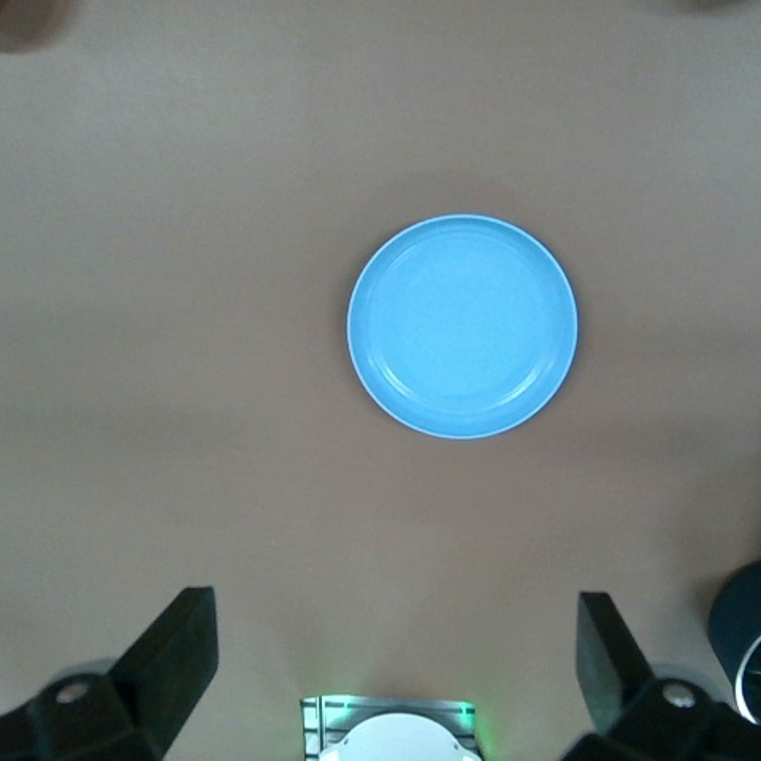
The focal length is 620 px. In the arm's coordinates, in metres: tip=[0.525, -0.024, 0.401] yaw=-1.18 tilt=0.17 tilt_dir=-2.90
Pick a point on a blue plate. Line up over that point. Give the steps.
Blue plate: pixel (462, 316)
Going straight down, the gripper lands at: (437, 322)
Error right in the image ≈ 0.022 m
Error up in the image ≈ 0.006 m
Image right, in the arm's axes = (cos(yaw), sin(yaw)) = (cos(-1.18), sin(-1.18)) = (0.381, -0.925)
Image up, in the arm's axes = (-sin(yaw), cos(yaw)) = (0.925, 0.381)
Move = error right × image right + error up × image up = 0.022 × (0.381, -0.925) + 0.006 × (0.925, 0.381) = (0.014, -0.018) m
Target = tip + move = (0.525, -0.024) + (0.014, -0.018) = (0.539, -0.042) m
Distance to move = √(0.014² + (-0.018)²) = 0.023 m
Lined up to begin with (within 0.02 m)? 0.023 ≥ 0.02, so no
